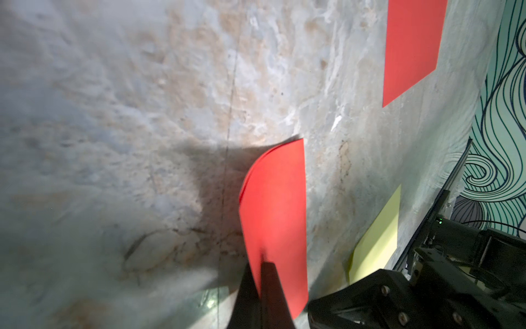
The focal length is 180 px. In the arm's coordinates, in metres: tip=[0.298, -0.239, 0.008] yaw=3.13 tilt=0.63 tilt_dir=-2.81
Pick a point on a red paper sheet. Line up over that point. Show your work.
Red paper sheet: pixel (272, 199)
Going straight down, the gripper lands at: (254, 265)
Error right in the picture ~ 0.011 m
Error up in the picture ~ 0.034 m
Picture right, in the arm's axes = (cos(yaw), sin(yaw)) = (cos(3.13), sin(3.13)) = (-1.000, 0.012)
Picture up, in the arm's axes = (-sin(yaw), cos(yaw)) = (-0.012, -1.000)
Move = error right * picture right + error up * picture up = 0.011 * (-1.000, 0.012) + 0.034 * (-0.012, -1.000) = (-0.011, -0.034) m
New position = tip + move = (0.298, -0.239) + (-0.011, -0.034) = (0.287, -0.273) m
Distance to move = sqrt((-0.011)**2 + (-0.034)**2) = 0.036 m
Lined up already (within 0.02 m)? 0.036 >= 0.02, so no
